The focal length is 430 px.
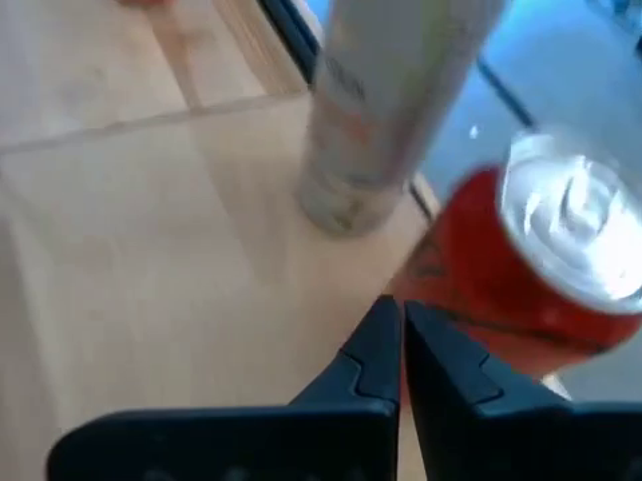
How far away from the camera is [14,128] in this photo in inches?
11.50

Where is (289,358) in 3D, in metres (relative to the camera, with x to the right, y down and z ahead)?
(-0.014, 0.054, 0.202)

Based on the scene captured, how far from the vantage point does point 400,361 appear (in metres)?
0.071

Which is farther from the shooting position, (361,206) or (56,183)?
(56,183)

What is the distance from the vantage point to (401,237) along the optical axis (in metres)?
0.242

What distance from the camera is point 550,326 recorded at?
0.332ft

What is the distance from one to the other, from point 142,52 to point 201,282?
0.223 m

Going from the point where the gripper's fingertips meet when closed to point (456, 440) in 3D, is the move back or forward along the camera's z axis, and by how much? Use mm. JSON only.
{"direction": "back", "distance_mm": 45}

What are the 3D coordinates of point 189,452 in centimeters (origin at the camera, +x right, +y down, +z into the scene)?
(-1.1, 1.7, 3.6)

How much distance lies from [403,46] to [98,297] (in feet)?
0.547

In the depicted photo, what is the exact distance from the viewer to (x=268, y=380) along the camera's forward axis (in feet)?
0.643

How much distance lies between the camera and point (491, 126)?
165.9 cm

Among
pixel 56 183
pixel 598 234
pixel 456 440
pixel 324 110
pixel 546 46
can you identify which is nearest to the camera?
pixel 456 440

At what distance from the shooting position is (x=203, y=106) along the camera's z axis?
328mm

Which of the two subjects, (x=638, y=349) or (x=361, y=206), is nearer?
(x=361, y=206)

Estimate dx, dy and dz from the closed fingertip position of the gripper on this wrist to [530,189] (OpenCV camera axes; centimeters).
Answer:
(3.2, -3.3, 0.1)

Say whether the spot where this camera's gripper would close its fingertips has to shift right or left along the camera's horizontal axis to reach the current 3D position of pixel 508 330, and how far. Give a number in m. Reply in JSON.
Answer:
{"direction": "right", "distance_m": 0.027}

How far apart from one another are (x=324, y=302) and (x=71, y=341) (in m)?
0.110

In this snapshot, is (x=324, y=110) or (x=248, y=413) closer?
(x=248, y=413)

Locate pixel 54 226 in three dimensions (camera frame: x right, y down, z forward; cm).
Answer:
(-12.4, -0.7, 21.5)

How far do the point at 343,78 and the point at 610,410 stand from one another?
0.137 m

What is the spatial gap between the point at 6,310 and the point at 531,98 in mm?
1990

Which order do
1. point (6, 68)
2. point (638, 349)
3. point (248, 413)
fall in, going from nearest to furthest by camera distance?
point (248, 413)
point (6, 68)
point (638, 349)

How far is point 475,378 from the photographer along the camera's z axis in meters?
0.063

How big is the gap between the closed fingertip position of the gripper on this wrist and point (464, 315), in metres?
0.020

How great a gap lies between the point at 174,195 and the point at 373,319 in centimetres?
17.4

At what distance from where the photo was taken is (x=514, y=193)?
10.7 centimetres
